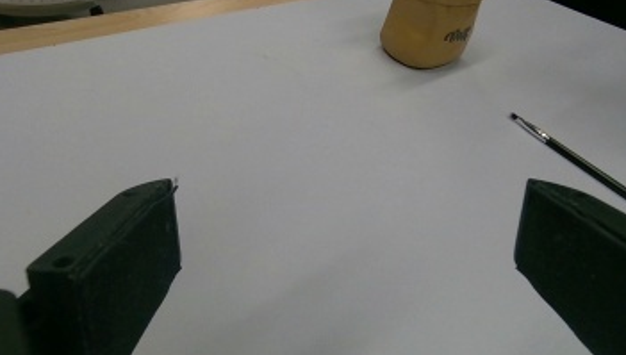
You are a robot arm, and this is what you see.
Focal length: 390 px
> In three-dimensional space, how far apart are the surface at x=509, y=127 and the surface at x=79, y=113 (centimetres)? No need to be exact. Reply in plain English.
The actual distance between the surface at x=509, y=127 and the surface at x=79, y=113 is close to 32 centimetres.
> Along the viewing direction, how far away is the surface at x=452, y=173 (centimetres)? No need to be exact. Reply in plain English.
From the viewpoint of this photo, the surface at x=452, y=173 is 26 centimetres away.
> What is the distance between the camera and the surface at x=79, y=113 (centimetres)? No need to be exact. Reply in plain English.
The surface at x=79, y=113 sits 27 centimetres from the camera.
